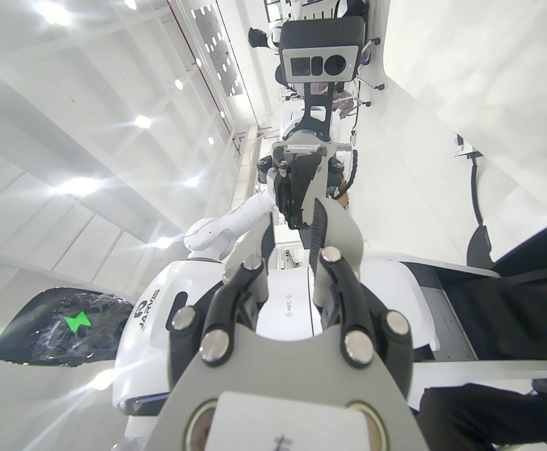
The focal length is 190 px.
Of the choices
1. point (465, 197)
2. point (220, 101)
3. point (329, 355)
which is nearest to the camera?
point (329, 355)

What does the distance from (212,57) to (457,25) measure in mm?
8057

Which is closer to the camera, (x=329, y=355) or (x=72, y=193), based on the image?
(x=329, y=355)

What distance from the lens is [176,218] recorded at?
482.4 centimetres

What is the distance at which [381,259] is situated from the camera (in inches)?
15.02

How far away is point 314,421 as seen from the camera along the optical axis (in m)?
0.046

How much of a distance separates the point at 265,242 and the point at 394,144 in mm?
2193

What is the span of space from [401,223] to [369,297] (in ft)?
7.082

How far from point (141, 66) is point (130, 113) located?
51.03 inches

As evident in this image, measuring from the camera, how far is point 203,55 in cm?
610.8

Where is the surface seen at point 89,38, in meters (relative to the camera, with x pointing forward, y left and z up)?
(3.574, 3.801, 3.269)

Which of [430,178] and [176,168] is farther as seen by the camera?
[176,168]

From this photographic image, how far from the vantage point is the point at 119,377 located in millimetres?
346

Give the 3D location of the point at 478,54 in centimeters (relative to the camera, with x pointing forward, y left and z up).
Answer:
(23.3, -23.1, 19.1)

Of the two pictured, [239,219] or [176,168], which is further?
[176,168]

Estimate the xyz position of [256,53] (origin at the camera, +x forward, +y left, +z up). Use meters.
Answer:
(5.673, 1.000, 4.702)

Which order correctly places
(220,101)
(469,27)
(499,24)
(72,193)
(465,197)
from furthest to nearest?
(220,101), (72,193), (465,197), (469,27), (499,24)

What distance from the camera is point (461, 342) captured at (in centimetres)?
49.8

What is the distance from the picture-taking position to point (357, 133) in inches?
117.95

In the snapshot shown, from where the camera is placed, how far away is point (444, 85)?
295mm

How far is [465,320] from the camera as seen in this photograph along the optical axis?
0.519m

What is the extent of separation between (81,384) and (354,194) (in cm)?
533.0

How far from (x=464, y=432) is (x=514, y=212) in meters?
0.656
